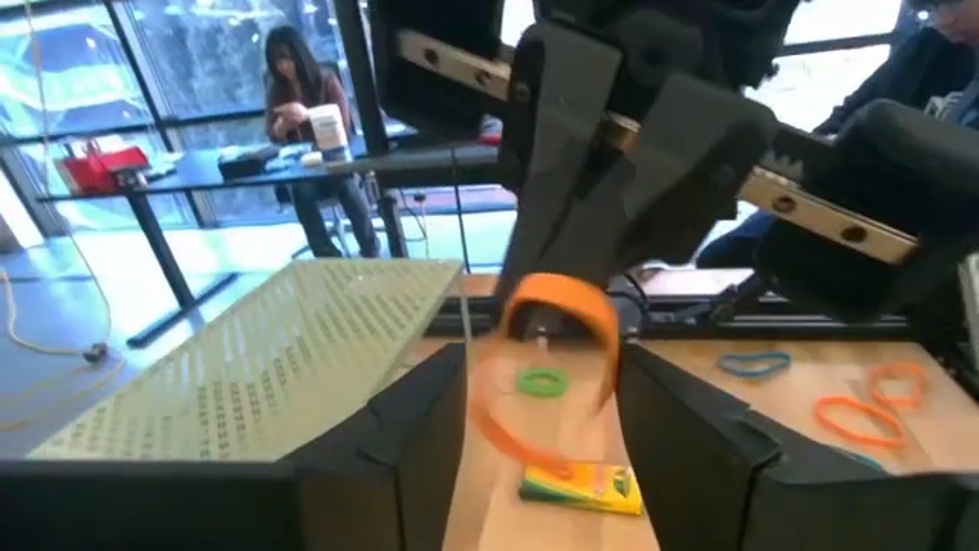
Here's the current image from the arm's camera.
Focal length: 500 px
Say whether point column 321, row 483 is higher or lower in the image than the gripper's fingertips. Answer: Lower.
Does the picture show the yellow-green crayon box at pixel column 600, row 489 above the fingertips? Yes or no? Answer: No.
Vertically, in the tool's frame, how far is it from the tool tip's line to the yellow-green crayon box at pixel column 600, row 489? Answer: 23.8 centimetres down.
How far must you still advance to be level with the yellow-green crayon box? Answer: Approx. 22.0 centimetres.
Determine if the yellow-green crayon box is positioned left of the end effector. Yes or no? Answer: No.
